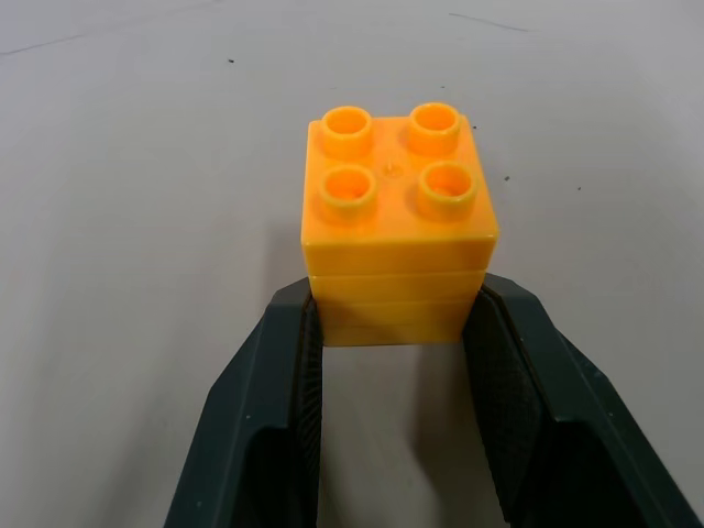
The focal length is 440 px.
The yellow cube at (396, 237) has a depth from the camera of 74mm.
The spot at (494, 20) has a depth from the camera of 185mm.
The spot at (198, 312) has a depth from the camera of 106mm.
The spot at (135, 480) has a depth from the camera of 85mm.
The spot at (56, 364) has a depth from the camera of 101mm.
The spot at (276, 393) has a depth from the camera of 63mm.
